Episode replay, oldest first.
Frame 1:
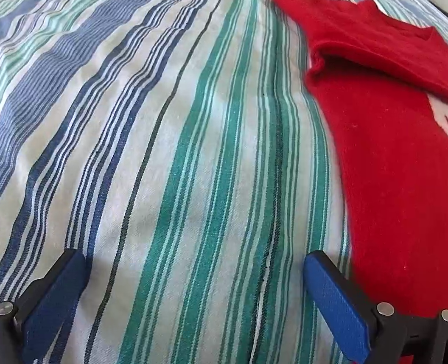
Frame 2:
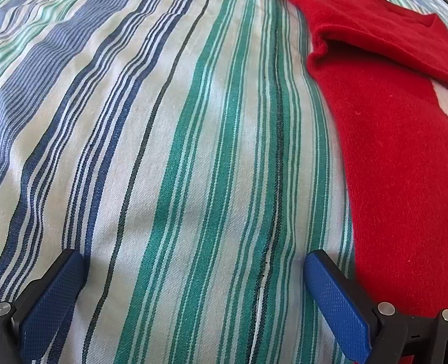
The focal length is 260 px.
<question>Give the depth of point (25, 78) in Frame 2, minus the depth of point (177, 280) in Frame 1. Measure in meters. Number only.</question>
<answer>0.042</answer>
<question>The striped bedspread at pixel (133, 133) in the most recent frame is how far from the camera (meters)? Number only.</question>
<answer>0.114</answer>
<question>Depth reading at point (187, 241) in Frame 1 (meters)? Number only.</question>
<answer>0.099</answer>
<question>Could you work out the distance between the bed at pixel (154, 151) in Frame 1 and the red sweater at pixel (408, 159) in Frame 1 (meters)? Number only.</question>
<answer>0.139</answer>
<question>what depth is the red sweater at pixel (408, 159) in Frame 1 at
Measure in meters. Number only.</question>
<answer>0.124</answer>
